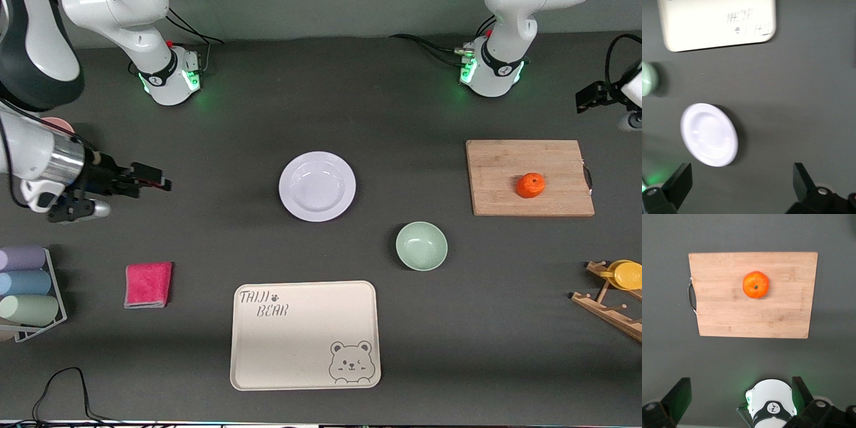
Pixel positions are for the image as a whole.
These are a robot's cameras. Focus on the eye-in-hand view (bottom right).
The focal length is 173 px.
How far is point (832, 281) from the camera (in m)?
0.457
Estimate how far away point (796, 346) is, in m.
0.534
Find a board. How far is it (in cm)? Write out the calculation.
Location: (729, 312)
Edges: (695, 295), (813, 295)
Apparent size = 813 - 695 = 118 px
Real size ~ 32.4 cm
Distance from the camera = focal length * real size / apparent size = 173 * 32.4 / 118 = 47.5 cm
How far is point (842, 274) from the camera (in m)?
0.448
